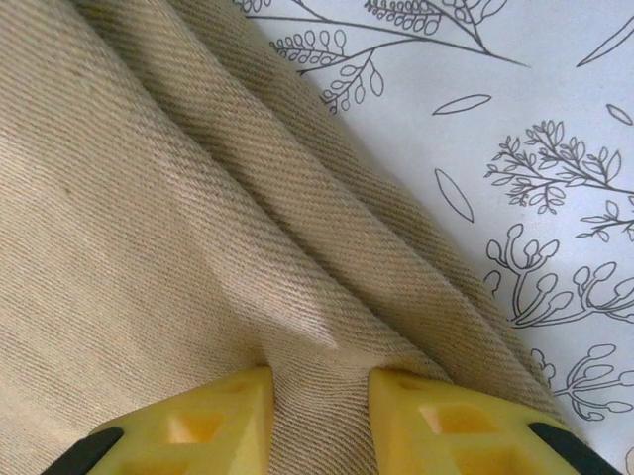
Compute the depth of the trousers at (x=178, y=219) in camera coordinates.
83 mm
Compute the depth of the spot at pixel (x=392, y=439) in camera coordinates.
73 mm
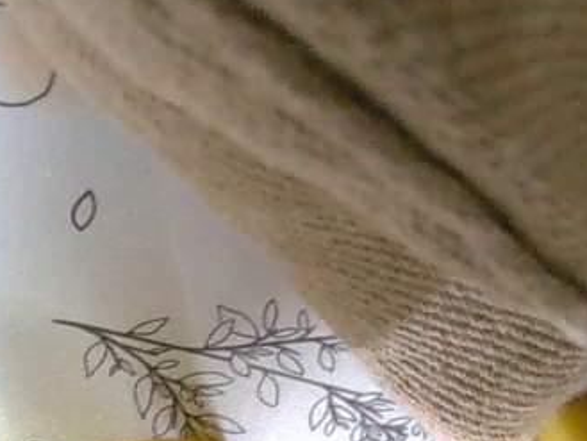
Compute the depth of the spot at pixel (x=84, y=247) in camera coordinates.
77 mm
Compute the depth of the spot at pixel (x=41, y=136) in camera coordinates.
70 mm
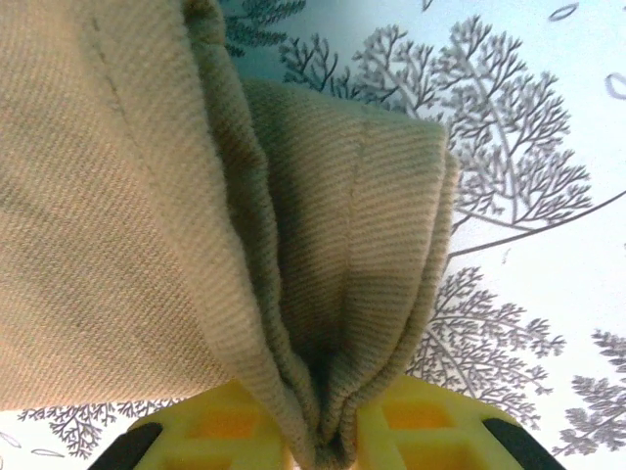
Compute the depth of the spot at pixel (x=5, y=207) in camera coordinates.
75 mm
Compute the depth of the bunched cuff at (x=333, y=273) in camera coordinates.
73 mm
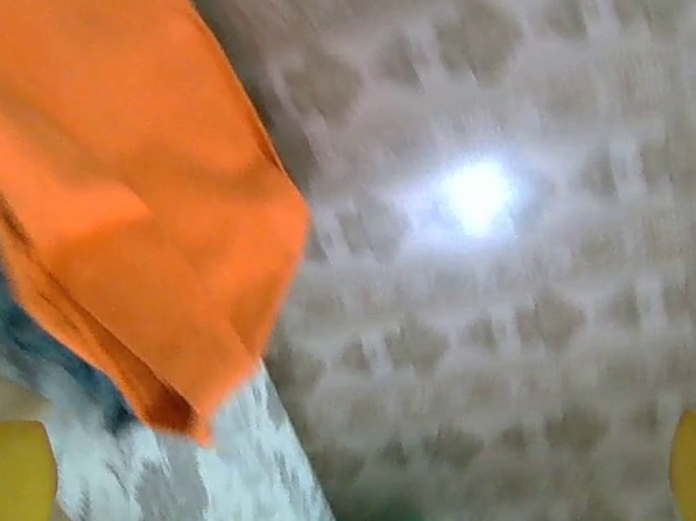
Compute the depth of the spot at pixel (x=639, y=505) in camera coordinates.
726 mm
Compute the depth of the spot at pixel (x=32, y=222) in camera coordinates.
326 mm
